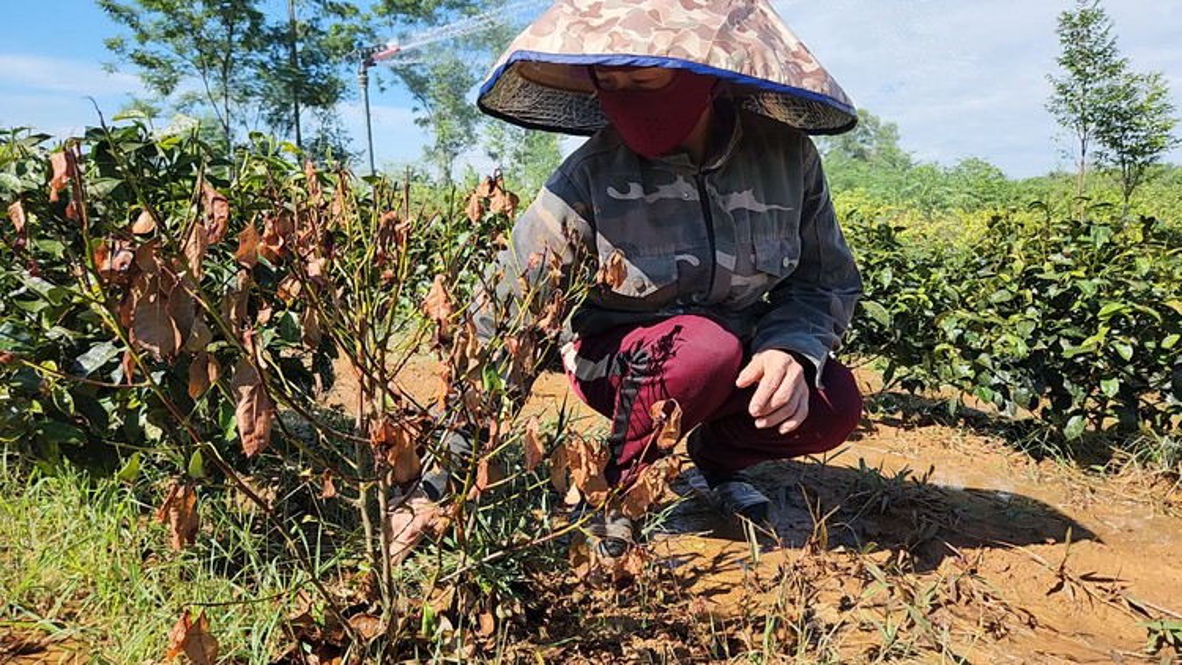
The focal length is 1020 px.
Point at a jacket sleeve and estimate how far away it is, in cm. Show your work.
Location: (812, 279)
Edge pixels: (812, 144), (818, 383)
Apparent size = sqrt((818 - 812)^2 + (383 - 144)^2) = 239 px
Real size: about 39.4 cm
Depth = focal length * real size / apparent size = 1020 * 39.4 / 239 = 168.2 cm
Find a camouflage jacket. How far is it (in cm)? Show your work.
Location: (700, 237)
Edge pixels: (527, 211), (854, 265)
Apparent size = sqrt((854 - 527)^2 + (265 - 211)^2) = 331 px
Real size: about 51.6 cm
Depth = focal length * real size / apparent size = 1020 * 51.6 / 331 = 159.0 cm
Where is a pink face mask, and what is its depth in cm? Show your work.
Location: (657, 112)
Edge pixels: (612, 125), (713, 90)
Apparent size = sqrt((713 - 612)^2 + (125 - 90)^2) = 107 px
Real size: about 15.3 cm
Depth = focal length * real size / apparent size = 1020 * 15.3 / 107 = 145.9 cm
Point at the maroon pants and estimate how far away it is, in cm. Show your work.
Location: (700, 397)
Edge pixels: (568, 369), (854, 426)
Apparent size = sqrt((854 - 568)^2 + (426 - 369)^2) = 292 px
Real size: about 44.8 cm
Depth = focal length * real size / apparent size = 1020 * 44.8 / 292 = 156.5 cm
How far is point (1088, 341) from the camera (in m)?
2.14
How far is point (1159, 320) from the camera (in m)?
2.08
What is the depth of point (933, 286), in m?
2.48
